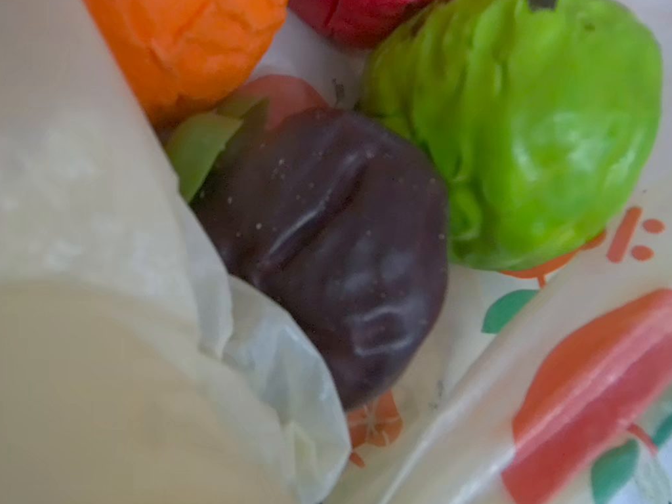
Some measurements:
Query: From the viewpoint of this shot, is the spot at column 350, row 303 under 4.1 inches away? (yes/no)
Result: yes
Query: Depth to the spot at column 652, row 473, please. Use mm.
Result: 208
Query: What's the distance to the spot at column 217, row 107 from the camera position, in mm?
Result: 99
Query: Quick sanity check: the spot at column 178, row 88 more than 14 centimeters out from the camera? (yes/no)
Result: no
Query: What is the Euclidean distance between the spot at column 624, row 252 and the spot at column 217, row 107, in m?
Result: 0.099
